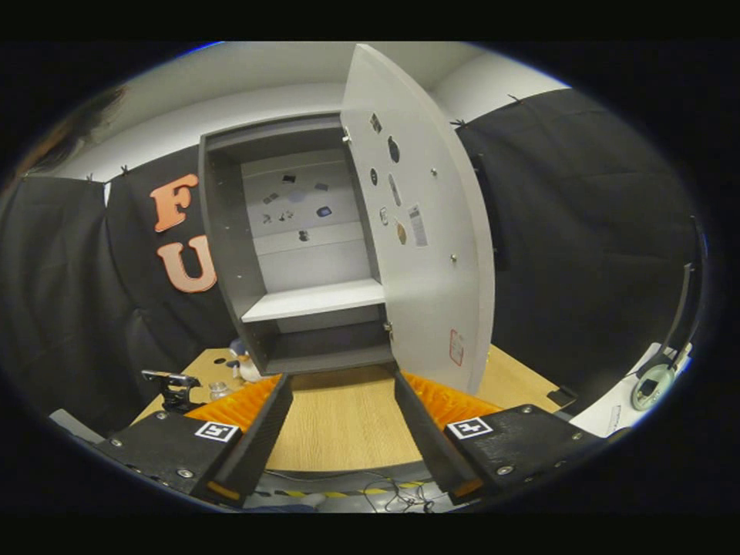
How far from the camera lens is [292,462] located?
14.57 inches

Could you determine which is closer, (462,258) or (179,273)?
(462,258)

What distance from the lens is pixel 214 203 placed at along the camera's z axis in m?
0.50

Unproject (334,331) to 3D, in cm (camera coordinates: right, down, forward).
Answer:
(-13.5, 23.8, 91.4)

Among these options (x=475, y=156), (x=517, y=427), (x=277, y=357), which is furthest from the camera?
(x=475, y=156)

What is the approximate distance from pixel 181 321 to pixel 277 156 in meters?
1.00

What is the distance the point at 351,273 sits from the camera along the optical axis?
2.993 feet

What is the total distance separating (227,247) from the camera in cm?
56.2

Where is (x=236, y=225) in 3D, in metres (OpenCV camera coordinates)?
(-0.400, -0.184, 0.649)

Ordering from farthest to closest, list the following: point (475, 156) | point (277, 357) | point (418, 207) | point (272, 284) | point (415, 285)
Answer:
point (475, 156) → point (272, 284) → point (277, 357) → point (415, 285) → point (418, 207)

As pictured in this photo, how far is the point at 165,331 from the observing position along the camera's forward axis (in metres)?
0.91

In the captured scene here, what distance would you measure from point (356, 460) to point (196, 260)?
3.608ft

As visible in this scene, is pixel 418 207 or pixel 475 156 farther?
pixel 475 156

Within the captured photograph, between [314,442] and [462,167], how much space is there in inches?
24.71

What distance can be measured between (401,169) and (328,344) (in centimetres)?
70.1

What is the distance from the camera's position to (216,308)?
3.311ft

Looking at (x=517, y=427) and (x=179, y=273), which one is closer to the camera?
(x=517, y=427)

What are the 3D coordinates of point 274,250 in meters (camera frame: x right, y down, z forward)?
(-0.342, -0.112, 0.836)

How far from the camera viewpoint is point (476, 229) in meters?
0.18

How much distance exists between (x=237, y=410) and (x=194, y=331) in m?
1.24

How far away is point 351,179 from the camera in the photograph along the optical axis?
823mm

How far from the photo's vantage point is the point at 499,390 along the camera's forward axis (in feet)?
1.76

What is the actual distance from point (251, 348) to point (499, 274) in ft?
3.94
